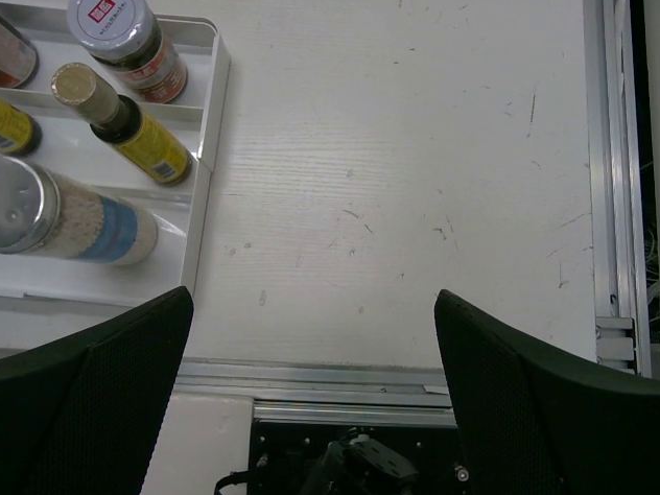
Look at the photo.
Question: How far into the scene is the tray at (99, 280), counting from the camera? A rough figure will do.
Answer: 38 cm

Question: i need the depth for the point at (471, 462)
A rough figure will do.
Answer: 11 cm

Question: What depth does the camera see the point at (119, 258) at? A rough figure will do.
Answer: 34 cm

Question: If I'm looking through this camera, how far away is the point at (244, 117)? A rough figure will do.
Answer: 40 cm

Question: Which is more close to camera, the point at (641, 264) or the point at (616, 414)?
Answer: the point at (616, 414)

